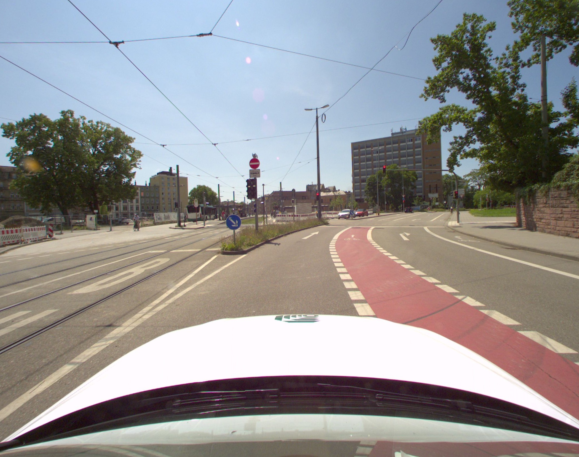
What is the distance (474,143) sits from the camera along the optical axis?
20.4 meters

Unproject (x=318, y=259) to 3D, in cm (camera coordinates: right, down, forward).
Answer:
(93, 97, 854)

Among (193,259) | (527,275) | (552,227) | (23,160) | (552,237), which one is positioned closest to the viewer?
(527,275)

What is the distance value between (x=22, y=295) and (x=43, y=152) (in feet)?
208

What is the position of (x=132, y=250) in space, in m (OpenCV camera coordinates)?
(-6.96, 0.96, 12.07)

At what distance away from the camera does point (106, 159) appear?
2141 inches

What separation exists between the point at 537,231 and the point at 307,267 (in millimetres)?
14722

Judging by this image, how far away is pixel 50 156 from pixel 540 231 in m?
61.1

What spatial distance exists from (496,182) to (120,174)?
60.5m

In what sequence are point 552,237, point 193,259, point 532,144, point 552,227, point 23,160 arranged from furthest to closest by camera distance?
1. point 23,160
2. point 532,144
3. point 552,227
4. point 552,237
5. point 193,259

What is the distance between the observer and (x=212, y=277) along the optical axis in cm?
647

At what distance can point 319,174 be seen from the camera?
27.6 metres

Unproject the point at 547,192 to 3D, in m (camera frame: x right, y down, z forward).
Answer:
(13.09, -1.80, 13.30)

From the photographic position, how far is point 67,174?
1742 inches

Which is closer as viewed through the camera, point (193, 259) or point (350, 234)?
point (193, 259)

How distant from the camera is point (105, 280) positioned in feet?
21.4

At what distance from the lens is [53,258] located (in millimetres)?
10874

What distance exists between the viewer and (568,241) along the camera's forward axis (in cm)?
1063

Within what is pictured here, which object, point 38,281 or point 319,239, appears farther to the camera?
point 319,239

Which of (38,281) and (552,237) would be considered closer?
(38,281)

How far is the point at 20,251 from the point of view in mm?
14665

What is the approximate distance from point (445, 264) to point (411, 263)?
0.88 m

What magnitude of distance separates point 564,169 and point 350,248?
11243 millimetres
